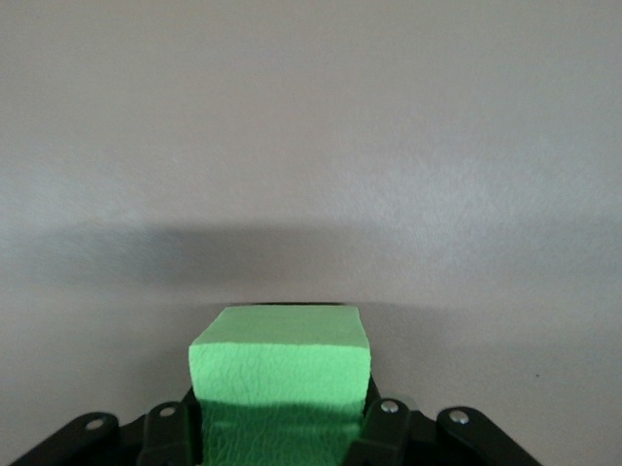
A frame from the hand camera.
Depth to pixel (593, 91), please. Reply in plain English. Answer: The estimated depth of pixel (593, 91) from the camera is 18.1 cm.
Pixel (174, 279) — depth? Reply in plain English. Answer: Relative to the camera, pixel (174, 279) sits at a depth of 19.2 cm.
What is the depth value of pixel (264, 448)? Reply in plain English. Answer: Pixel (264, 448) lies at roughly 12.7 cm from the camera.
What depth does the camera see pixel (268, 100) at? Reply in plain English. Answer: In this image, the depth of pixel (268, 100) is roughly 18.8 cm.
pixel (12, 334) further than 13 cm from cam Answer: yes
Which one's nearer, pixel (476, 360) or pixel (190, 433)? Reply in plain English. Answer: Of the two, pixel (476, 360) and pixel (190, 433), the one nearest the camera is pixel (190, 433).
